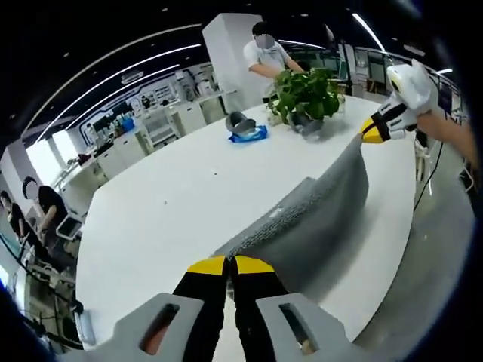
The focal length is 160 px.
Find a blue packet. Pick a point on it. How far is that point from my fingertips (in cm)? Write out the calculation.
Where the fingertips would meet: at (233, 245), depth ≈ 12.4 cm
Blue packet: at (260, 133), depth ≈ 67.6 cm
Ahead = object depth − fingertip depth = 67.6 − 12.4 = 55.2 cm
Right of the fingertips ≈ 10.9 cm
Down from the fingertips ≈ -26.9 cm
Total distance = √(ahead² + right² + down²) = √(55.2² + 10.9² + (-26.9)²) = 62.4 cm
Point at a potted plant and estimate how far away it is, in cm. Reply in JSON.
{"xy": [304, 97], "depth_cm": 56.8}
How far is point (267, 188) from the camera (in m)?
0.435
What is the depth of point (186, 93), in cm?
287.7
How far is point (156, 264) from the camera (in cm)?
31.5
